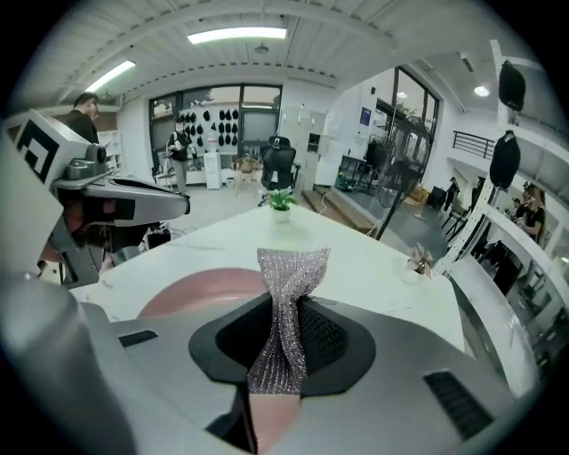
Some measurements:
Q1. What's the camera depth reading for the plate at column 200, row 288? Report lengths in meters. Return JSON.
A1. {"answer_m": 0.2}

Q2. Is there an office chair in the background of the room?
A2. Yes, there is.

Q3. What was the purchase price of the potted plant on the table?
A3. The price of the potted plant cannot be determined from the photo.

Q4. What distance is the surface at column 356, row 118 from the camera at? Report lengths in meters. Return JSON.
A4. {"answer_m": 2.4}

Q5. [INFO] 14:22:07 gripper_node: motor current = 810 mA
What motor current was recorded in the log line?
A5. 810 mA

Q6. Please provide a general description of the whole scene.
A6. A wide-angle view shows a gripper holding a shiny silver mesh item over a white table, on which a pink round object and a small potted plant are visible. Another robotic device is at the left, and several people are present around the room. The background is a bright, workshop-like space with large windows, a dark office chair and rows of dark items hanging at the back.

